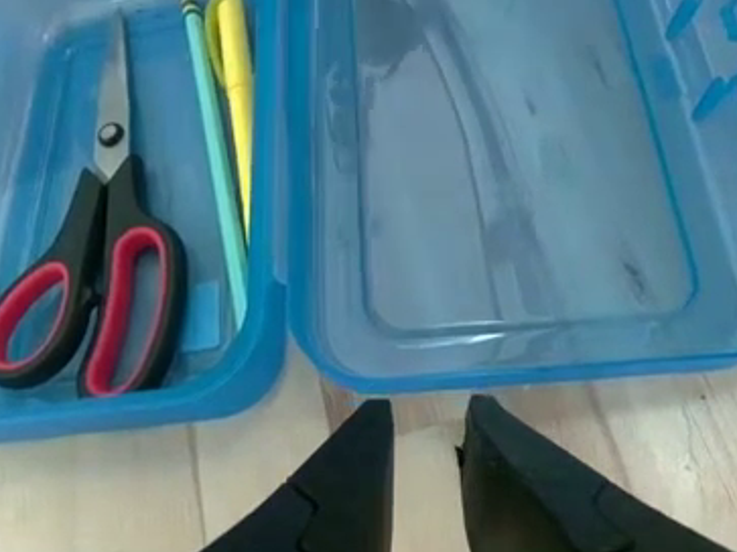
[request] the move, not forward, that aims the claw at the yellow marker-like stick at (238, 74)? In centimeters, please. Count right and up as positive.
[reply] [-5.7, +5.5]
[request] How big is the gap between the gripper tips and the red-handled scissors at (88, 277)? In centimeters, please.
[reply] 16.1
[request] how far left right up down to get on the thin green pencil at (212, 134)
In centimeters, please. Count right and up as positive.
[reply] [-6.5, +3.3]
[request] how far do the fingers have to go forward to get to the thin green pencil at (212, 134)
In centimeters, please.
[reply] 16.0
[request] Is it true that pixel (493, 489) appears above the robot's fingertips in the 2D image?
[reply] no
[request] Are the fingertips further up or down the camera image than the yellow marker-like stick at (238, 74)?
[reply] down
